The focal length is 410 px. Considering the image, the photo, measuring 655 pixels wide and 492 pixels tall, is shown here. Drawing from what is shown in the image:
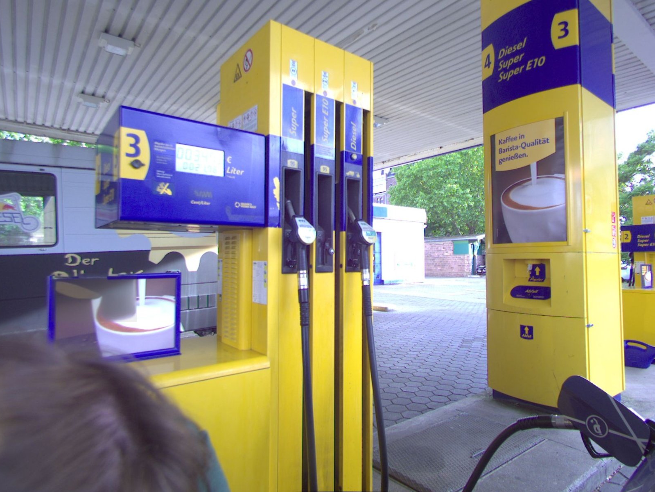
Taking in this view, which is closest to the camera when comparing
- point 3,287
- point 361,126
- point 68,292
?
point 361,126

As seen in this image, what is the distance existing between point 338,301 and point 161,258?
6154 mm

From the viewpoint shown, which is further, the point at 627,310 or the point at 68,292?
the point at 627,310

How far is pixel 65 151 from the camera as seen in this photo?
15.4ft

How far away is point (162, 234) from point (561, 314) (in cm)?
1048

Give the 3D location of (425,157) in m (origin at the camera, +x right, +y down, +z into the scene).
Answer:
(3.19, -2.73, 12.95)

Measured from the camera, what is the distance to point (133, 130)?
4.25ft

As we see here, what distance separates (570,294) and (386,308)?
10.7 meters

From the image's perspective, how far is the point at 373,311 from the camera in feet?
35.6

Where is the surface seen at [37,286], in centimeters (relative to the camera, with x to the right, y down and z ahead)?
(-300, 40, 436)

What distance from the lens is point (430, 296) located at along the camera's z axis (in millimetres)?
16188

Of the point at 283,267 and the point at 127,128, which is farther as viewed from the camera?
the point at 283,267

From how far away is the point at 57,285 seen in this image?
4.47 m

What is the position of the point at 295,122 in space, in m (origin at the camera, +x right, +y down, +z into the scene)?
(-0.14, -0.54, 1.85)

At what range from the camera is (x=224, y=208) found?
1303mm

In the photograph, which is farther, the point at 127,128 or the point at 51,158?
the point at 51,158

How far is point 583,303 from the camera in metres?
14.0

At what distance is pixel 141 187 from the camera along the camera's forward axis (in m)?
1.36

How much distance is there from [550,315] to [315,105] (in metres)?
11.1

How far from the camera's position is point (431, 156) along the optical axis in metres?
12.8

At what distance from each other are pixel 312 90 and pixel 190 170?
53 centimetres

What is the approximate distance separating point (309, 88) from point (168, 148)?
0.53 meters

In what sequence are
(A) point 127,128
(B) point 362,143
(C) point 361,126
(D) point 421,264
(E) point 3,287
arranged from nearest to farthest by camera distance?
(A) point 127,128 < (B) point 362,143 < (C) point 361,126 < (E) point 3,287 < (D) point 421,264
